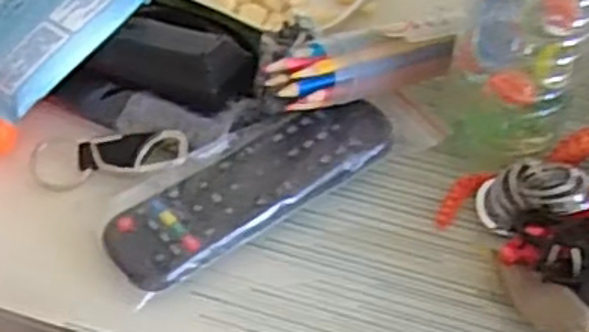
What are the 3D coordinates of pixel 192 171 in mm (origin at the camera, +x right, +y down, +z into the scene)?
(-48, 2, 409)

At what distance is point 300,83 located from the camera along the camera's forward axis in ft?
1.370

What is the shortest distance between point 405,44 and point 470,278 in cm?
11.9

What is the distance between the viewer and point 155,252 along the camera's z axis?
37.7 centimetres

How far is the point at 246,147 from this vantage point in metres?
0.422

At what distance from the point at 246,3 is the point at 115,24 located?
9.3 centimetres

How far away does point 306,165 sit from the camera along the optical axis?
1.358 ft

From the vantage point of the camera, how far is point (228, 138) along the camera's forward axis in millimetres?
427

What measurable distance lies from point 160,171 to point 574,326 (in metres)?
0.196

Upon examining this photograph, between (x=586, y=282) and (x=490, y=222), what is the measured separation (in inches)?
2.15

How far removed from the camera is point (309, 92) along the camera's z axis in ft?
1.365

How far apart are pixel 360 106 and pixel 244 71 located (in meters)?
0.061

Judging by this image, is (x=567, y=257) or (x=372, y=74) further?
(x=372, y=74)

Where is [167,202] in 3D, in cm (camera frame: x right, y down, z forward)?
(-5.8, 1.7, 39.6)

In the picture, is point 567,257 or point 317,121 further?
point 317,121

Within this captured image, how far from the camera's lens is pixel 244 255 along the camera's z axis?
1.298 feet

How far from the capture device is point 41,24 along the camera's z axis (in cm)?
43.8

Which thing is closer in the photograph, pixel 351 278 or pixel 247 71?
pixel 351 278

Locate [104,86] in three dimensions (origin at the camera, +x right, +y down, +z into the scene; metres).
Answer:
(-0.098, -0.041, 0.448)

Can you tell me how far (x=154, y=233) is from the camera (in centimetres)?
38.4
